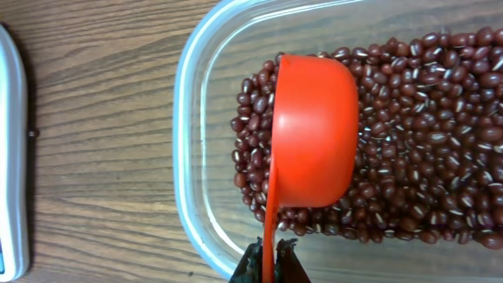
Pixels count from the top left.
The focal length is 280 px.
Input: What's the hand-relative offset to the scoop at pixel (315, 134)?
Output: Roughly 1.2cm right, 4.0cm up and 1.4cm forward.
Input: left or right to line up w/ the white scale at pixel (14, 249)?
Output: Left, no doubt.
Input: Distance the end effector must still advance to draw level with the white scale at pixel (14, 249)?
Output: 9.0cm forward.
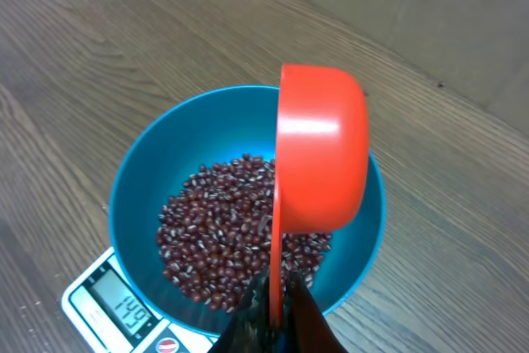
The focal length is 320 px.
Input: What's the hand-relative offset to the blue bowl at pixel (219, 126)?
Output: Roughly 5.3cm left, 0.1cm up and 17.3cm forward.
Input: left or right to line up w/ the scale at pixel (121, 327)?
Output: Left, no doubt.
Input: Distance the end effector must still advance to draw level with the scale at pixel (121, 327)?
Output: 9.3cm forward.
